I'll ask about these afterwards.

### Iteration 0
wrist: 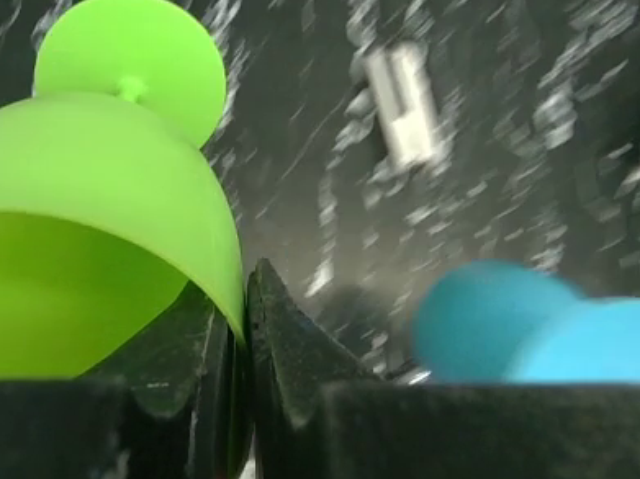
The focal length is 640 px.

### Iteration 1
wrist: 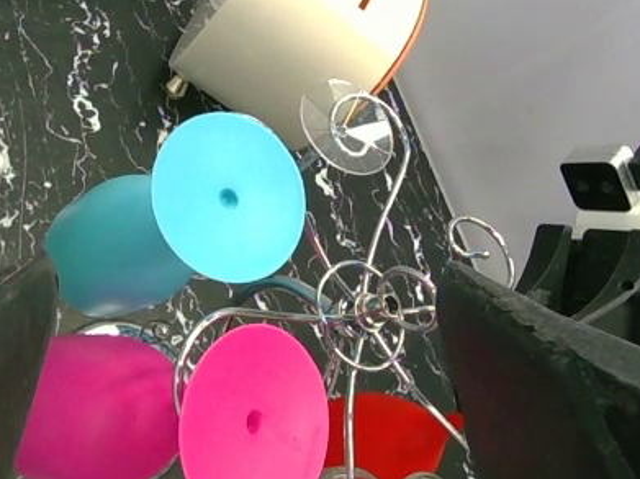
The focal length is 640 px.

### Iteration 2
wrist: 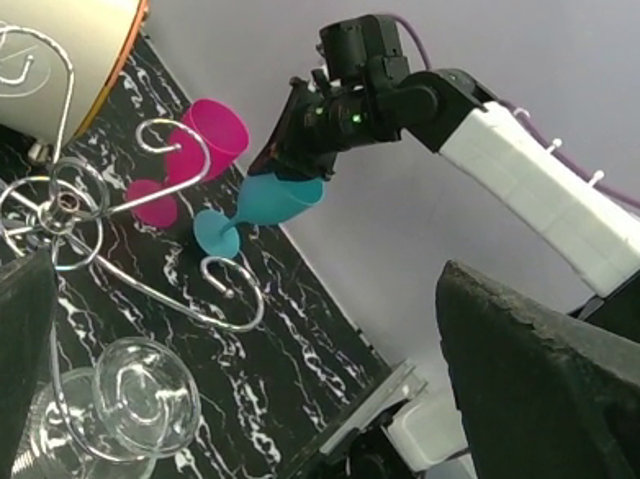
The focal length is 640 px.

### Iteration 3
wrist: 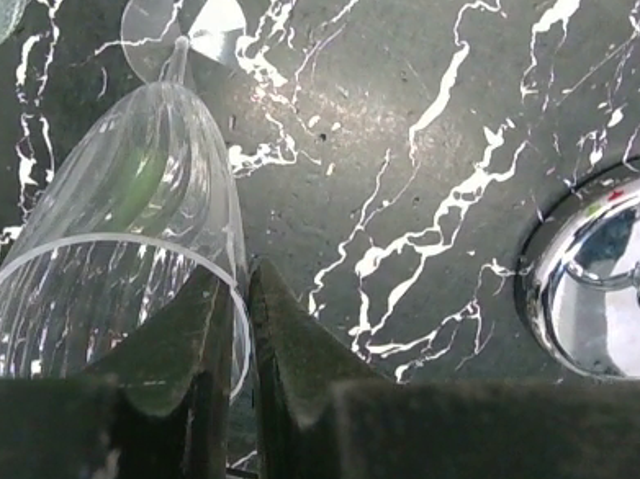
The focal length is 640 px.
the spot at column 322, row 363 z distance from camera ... 3.4 inches
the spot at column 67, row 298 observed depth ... 5.7 inches
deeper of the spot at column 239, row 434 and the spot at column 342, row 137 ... the spot at column 239, row 434
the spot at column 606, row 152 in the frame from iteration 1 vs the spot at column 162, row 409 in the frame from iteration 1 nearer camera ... the spot at column 162, row 409 in the frame from iteration 1
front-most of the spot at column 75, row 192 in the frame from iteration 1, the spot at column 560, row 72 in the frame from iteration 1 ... the spot at column 75, row 192 in the frame from iteration 1
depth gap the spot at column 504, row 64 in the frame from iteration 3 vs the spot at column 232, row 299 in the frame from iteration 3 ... 7.6 inches
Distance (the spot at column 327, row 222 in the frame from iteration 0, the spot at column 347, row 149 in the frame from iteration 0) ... 2.6 inches
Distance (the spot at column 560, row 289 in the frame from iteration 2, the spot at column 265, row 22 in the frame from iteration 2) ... 22.2 inches
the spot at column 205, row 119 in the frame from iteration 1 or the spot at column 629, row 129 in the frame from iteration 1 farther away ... the spot at column 629, row 129 in the frame from iteration 1
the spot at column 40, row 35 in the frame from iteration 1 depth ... 24.7 inches
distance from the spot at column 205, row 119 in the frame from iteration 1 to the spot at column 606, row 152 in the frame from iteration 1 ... 11.6 inches
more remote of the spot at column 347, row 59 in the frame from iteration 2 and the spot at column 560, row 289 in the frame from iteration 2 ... the spot at column 560, row 289 in the frame from iteration 2
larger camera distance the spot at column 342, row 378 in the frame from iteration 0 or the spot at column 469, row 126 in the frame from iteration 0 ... the spot at column 469, row 126 in the frame from iteration 0
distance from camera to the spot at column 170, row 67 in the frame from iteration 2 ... 41.7 inches
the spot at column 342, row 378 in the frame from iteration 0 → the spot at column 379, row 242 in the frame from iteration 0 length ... 18.4 inches
